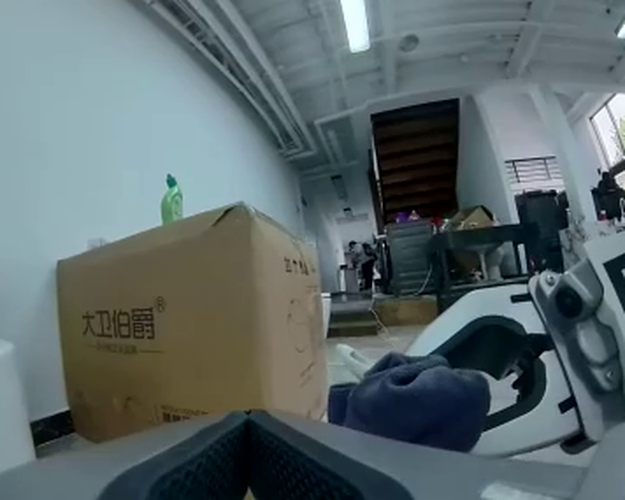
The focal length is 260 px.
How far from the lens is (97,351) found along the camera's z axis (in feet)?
1.801

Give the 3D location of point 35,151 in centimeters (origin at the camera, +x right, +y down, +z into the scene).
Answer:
(-96.7, -40.4, 61.9)

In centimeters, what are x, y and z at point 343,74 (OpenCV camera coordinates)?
(41.0, -196.2, 279.1)

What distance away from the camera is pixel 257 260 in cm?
50.1

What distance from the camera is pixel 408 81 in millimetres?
3093

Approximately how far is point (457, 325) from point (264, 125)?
3.525 metres

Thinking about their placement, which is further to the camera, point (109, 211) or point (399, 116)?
point (399, 116)

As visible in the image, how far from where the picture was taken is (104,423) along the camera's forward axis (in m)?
0.525

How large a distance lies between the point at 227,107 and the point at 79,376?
249.4 cm

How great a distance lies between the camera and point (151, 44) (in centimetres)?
133.6

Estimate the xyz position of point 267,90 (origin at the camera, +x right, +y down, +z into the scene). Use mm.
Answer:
(-395, -1653, 2529)

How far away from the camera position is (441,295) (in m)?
2.702

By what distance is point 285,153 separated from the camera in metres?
3.821

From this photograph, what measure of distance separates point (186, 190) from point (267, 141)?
209.2 cm

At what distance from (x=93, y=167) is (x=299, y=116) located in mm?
2624

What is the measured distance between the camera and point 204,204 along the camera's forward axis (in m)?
1.700

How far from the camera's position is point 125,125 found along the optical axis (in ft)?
3.546

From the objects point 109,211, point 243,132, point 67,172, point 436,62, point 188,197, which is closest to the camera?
point 67,172

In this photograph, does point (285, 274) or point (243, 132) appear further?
point (243, 132)

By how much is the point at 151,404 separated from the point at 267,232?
0.497 metres

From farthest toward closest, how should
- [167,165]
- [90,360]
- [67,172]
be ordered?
[167,165], [67,172], [90,360]

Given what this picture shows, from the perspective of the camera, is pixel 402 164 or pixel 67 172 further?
pixel 402 164
